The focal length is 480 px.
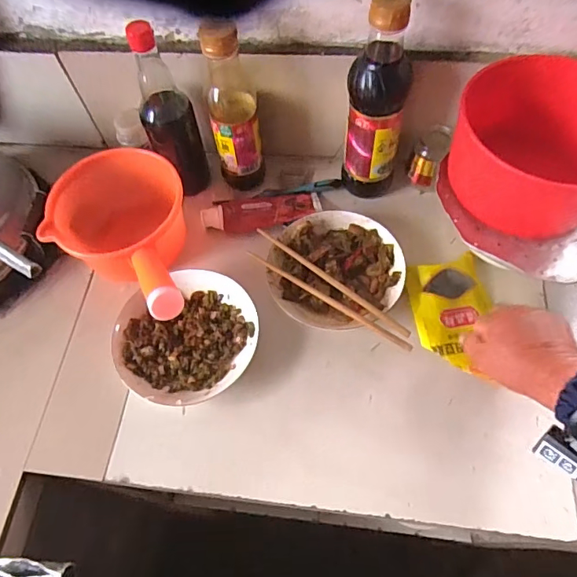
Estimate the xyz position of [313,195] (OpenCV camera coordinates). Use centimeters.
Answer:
(3.6, -13.4, 68.8)

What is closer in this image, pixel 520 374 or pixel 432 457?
pixel 520 374

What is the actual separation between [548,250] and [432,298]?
13.5 cm

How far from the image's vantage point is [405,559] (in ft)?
4.211

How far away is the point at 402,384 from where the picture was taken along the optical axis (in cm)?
55.5

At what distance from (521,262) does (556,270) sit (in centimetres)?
3.5

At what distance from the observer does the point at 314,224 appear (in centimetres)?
64.4

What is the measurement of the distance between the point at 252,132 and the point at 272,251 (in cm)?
16.0

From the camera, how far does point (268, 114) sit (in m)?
0.664

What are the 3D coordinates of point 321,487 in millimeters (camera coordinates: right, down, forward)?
(36, 216, 517)

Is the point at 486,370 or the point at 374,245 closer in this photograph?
the point at 486,370

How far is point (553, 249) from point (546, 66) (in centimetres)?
19.7

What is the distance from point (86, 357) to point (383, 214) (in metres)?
0.462

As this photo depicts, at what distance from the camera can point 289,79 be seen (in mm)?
618

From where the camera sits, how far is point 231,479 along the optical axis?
1.722 feet

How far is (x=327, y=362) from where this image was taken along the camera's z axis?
1.909 ft

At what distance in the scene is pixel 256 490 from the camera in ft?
1.698

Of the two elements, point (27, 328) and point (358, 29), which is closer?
point (358, 29)

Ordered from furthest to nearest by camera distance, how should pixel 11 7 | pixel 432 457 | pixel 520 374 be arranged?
pixel 11 7 > pixel 432 457 > pixel 520 374

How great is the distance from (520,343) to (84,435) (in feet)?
1.841

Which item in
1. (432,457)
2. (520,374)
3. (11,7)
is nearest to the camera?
(520,374)

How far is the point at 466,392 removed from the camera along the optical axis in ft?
1.803

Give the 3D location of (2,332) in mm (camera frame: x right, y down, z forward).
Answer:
(-377, 58, 630)
